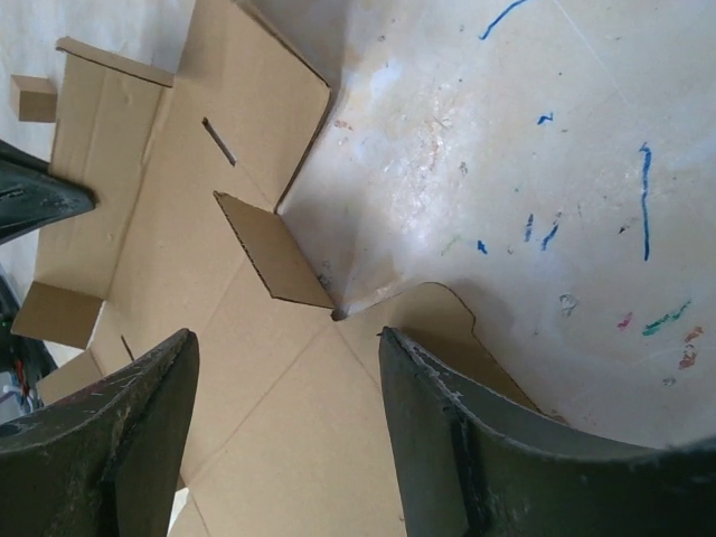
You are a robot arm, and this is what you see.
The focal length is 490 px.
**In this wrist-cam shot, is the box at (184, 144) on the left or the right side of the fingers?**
Looks like left.

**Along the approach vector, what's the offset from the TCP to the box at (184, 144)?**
That'd be 0.115 m.

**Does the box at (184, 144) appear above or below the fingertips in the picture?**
In the picture, the box at (184, 144) is above the fingertips.

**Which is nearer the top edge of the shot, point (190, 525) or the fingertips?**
The fingertips are closer to the top edge than point (190, 525).

